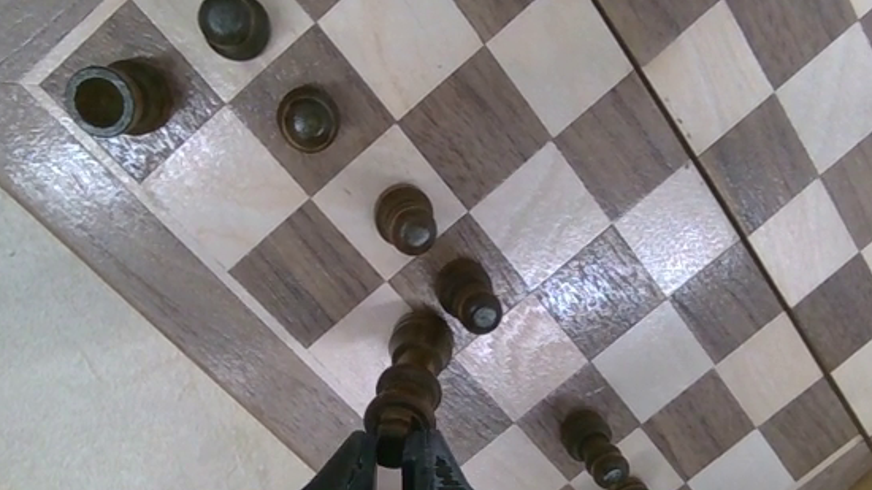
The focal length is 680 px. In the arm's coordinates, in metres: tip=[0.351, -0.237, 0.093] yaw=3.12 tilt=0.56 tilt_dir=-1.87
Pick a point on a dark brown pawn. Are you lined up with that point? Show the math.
Dark brown pawn: at (466, 295)
Going straight down, the gripper lands at: (378, 364)
Gap right in the picture ~ 0.021 m
Gap up in the picture ~ 0.024 m
Picture right, in the arm's axes = (cos(yaw), sin(yaw)) = (cos(3.12), sin(3.12)) = (-1.000, 0.022)
Picture up, in the arm's axes = (-sin(yaw), cos(yaw)) = (-0.022, -1.000)
Move = gap right * picture right + gap up * picture up = 0.021 * (-1.000, 0.022) + 0.024 * (-0.022, -1.000) = (-0.022, -0.024) m
Target = tip + move = (0.351, -0.237) + (-0.022, -0.024) = (0.329, -0.261) m
Distance to move = sqrt((-0.022)**2 + (-0.024)**2) = 0.033 m
Lined up (within 0.02 m)? 0.033 >= 0.02, so no
